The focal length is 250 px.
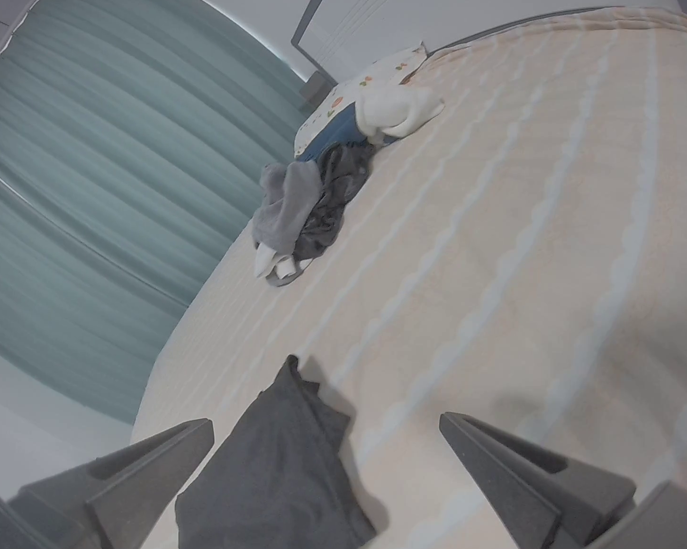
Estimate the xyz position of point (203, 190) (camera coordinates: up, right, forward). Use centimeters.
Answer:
(54.4, -86.0, 136.7)

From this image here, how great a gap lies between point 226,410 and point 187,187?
1.478 metres

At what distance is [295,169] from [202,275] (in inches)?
57.69

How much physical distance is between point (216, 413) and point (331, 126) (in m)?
0.575

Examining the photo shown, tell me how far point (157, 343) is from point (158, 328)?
150 millimetres

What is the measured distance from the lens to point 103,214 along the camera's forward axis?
113.0 centimetres

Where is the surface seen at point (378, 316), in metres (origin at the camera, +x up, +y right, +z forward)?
(-0.040, 0.034, 0.234)

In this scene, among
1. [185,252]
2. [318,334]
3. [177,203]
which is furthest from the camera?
[185,252]

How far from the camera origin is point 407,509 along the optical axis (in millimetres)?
111

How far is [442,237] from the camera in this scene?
23.5cm

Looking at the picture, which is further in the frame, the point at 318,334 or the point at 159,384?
the point at 159,384

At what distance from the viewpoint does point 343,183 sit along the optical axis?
17.13 inches

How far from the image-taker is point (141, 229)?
127.6 cm

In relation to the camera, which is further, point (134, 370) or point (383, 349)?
point (134, 370)

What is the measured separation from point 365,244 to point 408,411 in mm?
215

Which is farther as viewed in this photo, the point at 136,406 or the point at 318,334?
the point at 136,406

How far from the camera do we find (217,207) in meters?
1.438

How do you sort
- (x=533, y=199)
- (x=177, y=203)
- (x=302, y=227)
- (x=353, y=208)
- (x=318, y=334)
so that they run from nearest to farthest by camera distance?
(x=533, y=199) → (x=318, y=334) → (x=302, y=227) → (x=353, y=208) → (x=177, y=203)

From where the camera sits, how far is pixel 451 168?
0.934 feet

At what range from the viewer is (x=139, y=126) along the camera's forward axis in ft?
3.469

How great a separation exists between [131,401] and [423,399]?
106.03 inches

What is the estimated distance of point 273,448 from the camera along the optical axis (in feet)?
0.600

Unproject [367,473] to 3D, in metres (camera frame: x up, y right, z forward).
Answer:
(-0.142, 0.020, 0.145)
